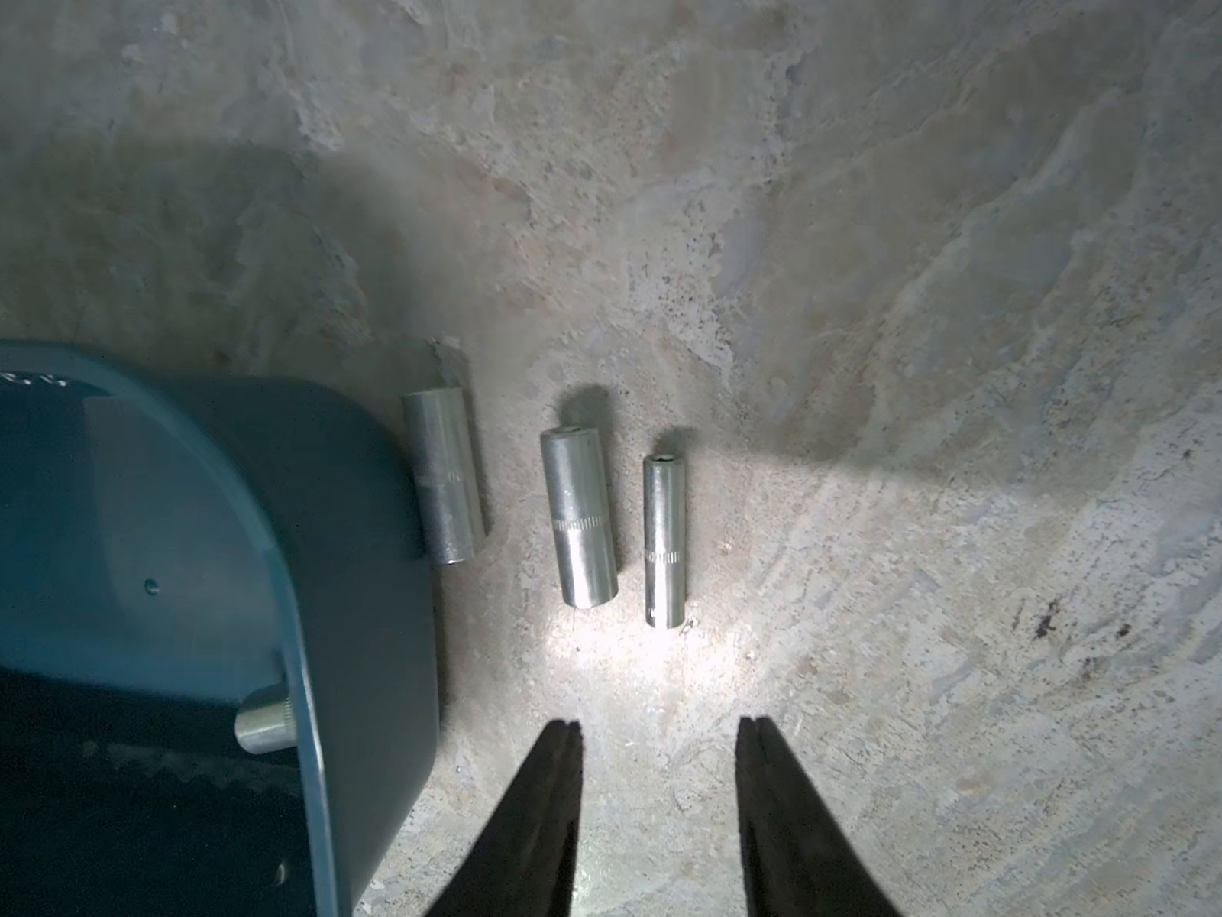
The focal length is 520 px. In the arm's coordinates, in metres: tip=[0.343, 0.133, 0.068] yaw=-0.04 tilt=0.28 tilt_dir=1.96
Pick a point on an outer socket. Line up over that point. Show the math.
Outer socket: pixel (569, 444)
Where the gripper would land: (672, 598)
Offset right in the image: about -0.028 m
Offset up in the image: about 0.043 m
Image right, in the arm's axes = (cos(yaw), sin(yaw)) = (cos(-0.04), sin(-0.04)) = (0.999, -0.040)
Image up, in the arm's axes = (-sin(yaw), cos(yaw)) = (0.040, 0.999)
Move = offset right * image right + offset up * image up = -0.028 * (0.999, -0.040) + 0.043 * (0.040, 0.999) = (-0.026, 0.044) m
New position = tip + move = (0.343, 0.133) + (-0.026, 0.044) = (0.317, 0.177) m
Distance to move = sqrt((-0.026)^2 + 0.044^2) = 0.051 m
Already lined up (within 0.02 m)? 0.051 >= 0.02, so no
